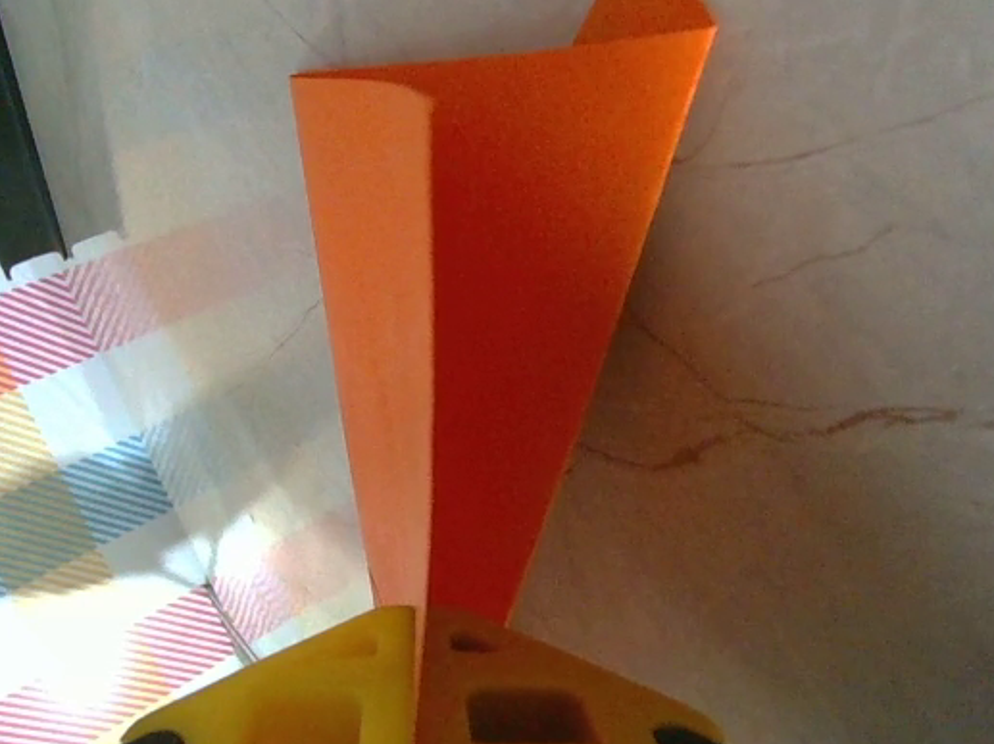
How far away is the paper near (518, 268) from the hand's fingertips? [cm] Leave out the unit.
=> 5
